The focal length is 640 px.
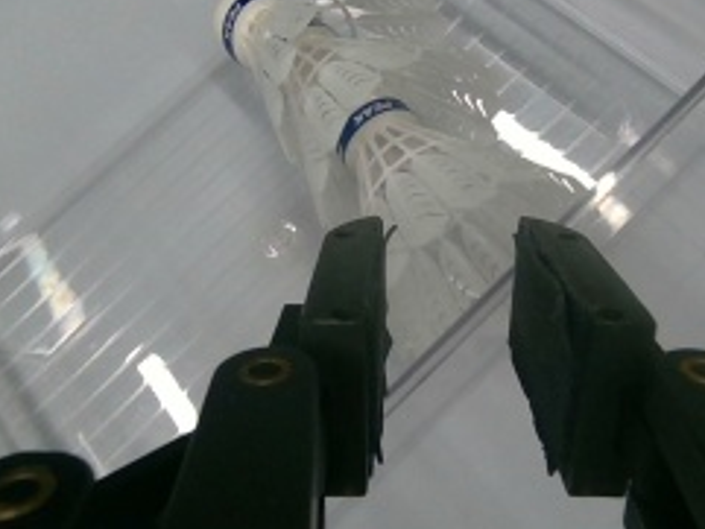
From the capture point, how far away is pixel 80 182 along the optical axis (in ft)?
0.803

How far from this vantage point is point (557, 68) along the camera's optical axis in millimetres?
209

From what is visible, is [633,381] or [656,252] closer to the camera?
[633,381]

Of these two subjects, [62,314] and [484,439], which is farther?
[62,314]

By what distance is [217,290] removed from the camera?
21.6cm

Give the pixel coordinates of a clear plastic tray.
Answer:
[1,314]

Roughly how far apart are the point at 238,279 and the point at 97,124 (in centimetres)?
9.2

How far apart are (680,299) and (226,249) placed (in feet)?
0.474

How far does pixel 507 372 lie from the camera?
0.607ft

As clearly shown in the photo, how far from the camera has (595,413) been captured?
2.98 inches

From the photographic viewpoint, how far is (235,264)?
0.712 feet

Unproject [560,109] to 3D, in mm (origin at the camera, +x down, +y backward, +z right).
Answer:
(-51, -204, 68)

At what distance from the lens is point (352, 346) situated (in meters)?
0.077

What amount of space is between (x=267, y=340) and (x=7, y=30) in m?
0.187

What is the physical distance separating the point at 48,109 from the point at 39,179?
1.21 inches

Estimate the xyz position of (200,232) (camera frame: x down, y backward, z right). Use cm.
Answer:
(-1.1, -22.4, -5.2)

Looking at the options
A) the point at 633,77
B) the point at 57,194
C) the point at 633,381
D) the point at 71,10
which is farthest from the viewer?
the point at 71,10

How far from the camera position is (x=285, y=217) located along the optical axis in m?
0.218
